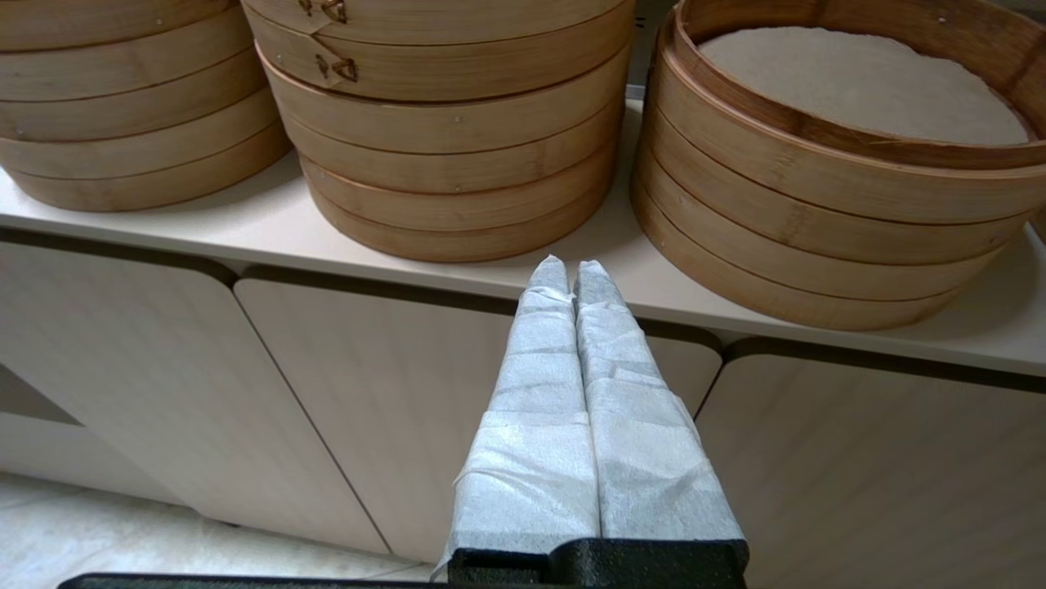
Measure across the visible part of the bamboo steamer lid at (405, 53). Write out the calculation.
True span ≈ 23.2 cm
Endpoints: (265, 56), (619, 49)
Span in pixels = √((619 − 265)² + (56 − 49)²) = 354 px
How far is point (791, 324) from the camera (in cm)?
37.6
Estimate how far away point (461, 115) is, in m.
0.32
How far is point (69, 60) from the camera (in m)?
0.36
